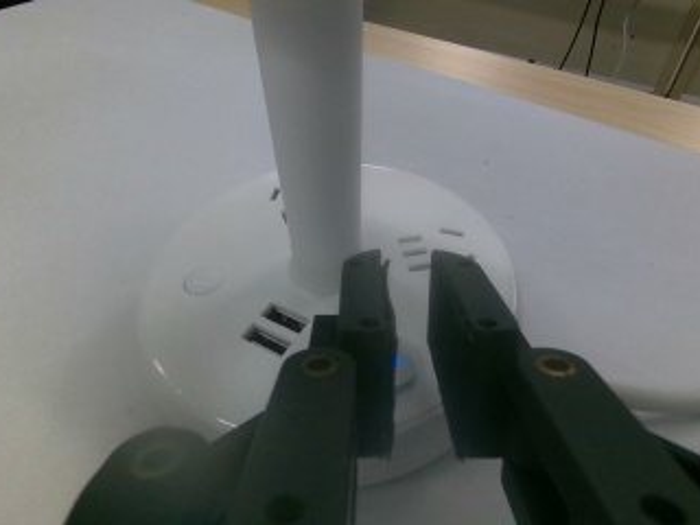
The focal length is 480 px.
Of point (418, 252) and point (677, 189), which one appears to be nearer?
point (418, 252)

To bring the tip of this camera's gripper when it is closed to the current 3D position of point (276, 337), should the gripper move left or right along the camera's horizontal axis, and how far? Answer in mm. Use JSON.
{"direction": "left", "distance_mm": 32}

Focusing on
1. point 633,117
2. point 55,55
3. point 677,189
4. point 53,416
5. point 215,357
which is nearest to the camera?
point 215,357

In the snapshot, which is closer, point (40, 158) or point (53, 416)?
point (53, 416)

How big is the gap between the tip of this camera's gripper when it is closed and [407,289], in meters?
0.026

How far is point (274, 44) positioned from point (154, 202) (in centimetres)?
15.1

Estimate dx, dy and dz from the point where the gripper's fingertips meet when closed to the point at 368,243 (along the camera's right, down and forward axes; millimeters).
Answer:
(-6, -12, 40)

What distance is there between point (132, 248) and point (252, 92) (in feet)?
0.461

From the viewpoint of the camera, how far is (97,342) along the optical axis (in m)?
0.166

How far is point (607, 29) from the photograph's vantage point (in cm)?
116.3

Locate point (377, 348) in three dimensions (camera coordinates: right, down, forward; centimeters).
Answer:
(0.4, 1.4, 7.6)

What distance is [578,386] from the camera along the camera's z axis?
63 mm

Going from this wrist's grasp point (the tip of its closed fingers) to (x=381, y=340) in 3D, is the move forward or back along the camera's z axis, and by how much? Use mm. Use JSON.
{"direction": "back", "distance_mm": 36}

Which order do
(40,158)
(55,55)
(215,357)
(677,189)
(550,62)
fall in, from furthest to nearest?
(550,62) → (55,55) → (40,158) → (677,189) → (215,357)

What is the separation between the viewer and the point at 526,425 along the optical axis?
63 mm

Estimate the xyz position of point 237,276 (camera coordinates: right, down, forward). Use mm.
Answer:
(-34, 4, 145)

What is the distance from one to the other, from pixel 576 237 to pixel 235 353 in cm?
14.7

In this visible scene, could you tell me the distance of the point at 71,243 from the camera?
0.203 metres

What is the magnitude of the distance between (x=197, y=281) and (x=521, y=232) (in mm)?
131

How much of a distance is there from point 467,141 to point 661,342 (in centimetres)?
13.6

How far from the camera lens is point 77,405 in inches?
5.88

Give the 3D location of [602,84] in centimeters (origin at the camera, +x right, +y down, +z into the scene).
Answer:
(18.1, -12.8, 33.3)

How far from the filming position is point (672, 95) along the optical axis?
117.6 cm

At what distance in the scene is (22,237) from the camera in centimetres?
20.7

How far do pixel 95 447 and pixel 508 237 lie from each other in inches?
6.48

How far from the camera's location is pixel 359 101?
0.105 m

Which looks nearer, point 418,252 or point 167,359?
point 167,359
